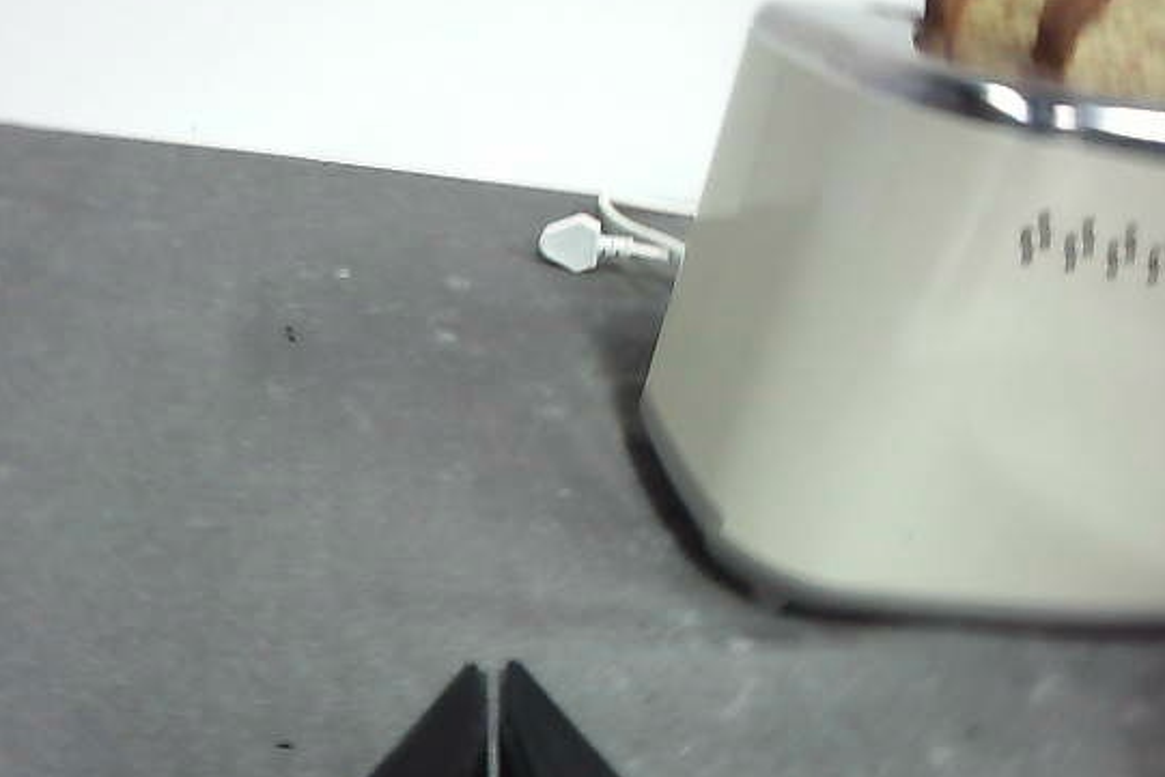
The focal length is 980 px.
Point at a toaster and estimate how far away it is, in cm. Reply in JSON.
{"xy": [920, 349], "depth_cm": 28.7}
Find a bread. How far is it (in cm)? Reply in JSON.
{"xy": [1107, 22], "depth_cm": 28.9}
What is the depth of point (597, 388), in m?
0.48
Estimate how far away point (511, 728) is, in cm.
10.2
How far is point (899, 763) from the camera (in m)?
0.30
